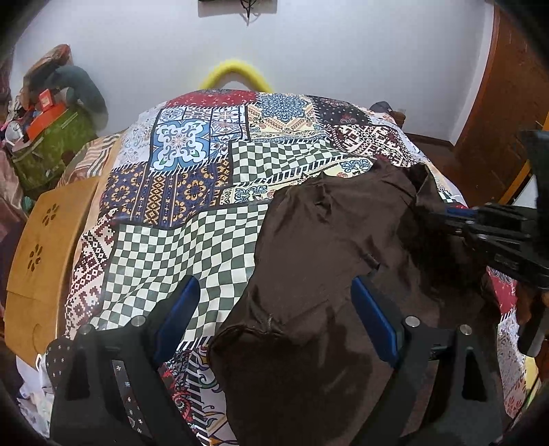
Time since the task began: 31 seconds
(1) What distance separates the brown garment at (329, 268) from the camera? Round it.
Solution: 19 centimetres.
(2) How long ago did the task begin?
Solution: 31 seconds ago
(3) What's the distance between the brown garment at (329, 268) and the spot at (409, 121)? Round it.
Solution: 184 centimetres.
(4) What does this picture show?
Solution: A dark brown garment lies on a bed with a patchwork cover, with dark gripper fingers with blue parts in the foreground and another gripper reaching in from the right.
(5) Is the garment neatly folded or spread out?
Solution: It is spread out loosely and rumpled.
(6) How far back from the spot at (250, 384) is the patchwork bedspread at (178, 213) along the optical axis? Round it.
Solution: 21 centimetres.
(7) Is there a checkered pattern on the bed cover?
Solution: Yes, there is.
